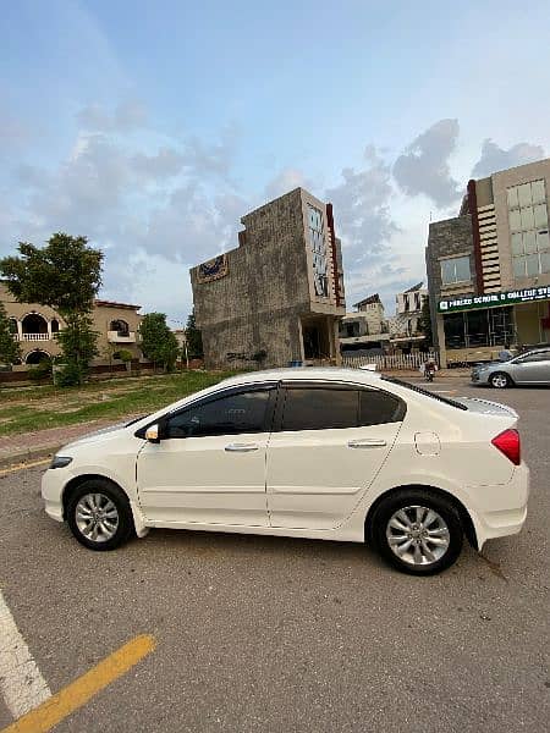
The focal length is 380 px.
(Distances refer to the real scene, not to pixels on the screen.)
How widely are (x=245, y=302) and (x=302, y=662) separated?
28.5 meters

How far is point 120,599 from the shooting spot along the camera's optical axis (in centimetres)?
272

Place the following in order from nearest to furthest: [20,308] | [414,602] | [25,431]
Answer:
[414,602] < [25,431] < [20,308]

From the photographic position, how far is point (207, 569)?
9.89 ft

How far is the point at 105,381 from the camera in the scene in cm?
2548

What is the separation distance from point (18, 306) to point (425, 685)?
43239 mm

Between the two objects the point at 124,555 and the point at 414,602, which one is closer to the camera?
the point at 414,602

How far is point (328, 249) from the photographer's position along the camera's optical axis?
94.7 ft

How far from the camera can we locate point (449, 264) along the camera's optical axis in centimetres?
2492

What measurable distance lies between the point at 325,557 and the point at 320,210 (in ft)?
93.4

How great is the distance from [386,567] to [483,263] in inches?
1005

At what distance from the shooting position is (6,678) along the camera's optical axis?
2.10m

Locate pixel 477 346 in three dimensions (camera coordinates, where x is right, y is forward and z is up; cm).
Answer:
(1214, 2305, 121)

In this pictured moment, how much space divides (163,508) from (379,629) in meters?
1.88

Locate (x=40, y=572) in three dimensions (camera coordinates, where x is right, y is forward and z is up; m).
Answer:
(-1.90, 3.12, -1.67)

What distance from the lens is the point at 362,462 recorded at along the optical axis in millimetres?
2846

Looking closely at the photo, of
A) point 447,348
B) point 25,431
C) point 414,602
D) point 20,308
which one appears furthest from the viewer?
point 20,308

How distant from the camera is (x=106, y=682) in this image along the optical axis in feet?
6.70

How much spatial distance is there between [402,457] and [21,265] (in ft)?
79.4

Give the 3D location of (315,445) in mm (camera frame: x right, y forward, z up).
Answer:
(311, 2918, -599)

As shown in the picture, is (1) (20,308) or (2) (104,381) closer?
(2) (104,381)

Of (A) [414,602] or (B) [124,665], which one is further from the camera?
(A) [414,602]

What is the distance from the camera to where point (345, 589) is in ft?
8.86
